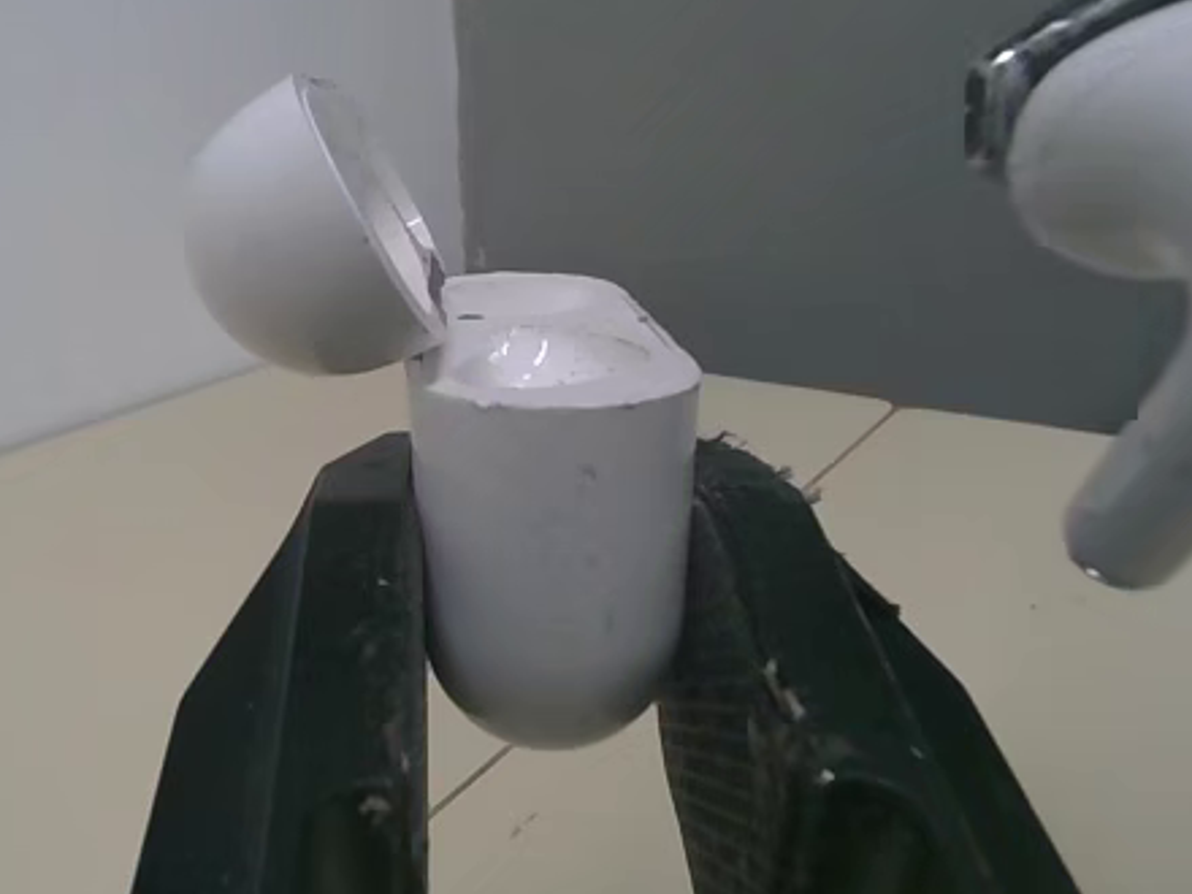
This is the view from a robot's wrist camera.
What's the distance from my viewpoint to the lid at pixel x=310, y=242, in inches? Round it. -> roughly 3 inches
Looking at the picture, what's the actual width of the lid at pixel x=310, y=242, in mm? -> roughly 17 millimetres
